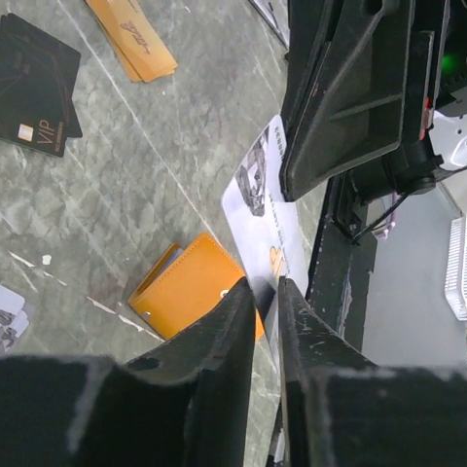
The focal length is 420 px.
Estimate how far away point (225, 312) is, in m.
0.105
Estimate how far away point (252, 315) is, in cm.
11.9
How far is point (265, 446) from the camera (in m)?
0.390
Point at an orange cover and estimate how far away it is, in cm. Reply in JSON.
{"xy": [174, 297], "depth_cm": 32.4}
